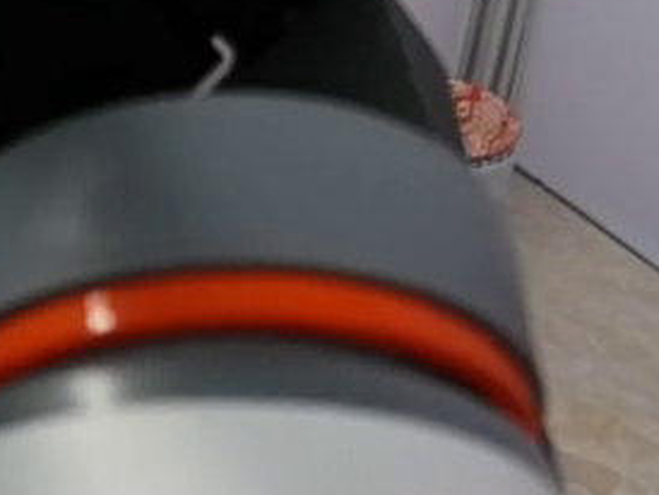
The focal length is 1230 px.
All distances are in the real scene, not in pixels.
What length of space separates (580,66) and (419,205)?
32.26 inches

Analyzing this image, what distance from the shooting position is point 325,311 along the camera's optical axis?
7.5 cm

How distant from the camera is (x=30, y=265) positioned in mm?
78

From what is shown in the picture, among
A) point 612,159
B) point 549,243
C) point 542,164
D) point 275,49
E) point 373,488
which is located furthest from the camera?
point 542,164

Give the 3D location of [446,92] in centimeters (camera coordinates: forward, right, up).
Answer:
(15.6, 1.5, 2.0)

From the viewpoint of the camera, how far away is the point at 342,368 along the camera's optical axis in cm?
7.2

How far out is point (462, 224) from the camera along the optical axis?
0.09 meters

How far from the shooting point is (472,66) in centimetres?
94.5

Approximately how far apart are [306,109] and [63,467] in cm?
3.1

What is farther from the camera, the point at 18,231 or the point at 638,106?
the point at 638,106

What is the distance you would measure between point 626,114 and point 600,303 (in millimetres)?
175

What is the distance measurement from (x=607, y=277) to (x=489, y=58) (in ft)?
0.80

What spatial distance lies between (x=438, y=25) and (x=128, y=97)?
78.0cm

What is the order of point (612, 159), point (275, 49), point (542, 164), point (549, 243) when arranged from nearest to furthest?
point (275, 49) < point (549, 243) < point (612, 159) < point (542, 164)

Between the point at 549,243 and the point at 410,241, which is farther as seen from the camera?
the point at 549,243

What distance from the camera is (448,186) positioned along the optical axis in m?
0.09

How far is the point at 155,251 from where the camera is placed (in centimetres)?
7.5

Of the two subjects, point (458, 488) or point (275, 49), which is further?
point (275, 49)

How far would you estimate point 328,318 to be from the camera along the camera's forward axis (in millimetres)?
75

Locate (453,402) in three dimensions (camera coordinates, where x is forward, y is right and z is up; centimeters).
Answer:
(7.6, 0.8, -1.0)

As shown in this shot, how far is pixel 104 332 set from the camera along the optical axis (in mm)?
74

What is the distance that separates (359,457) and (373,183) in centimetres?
2.1

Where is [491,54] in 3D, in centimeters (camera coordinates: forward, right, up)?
(93.2, 12.3, 14.7)
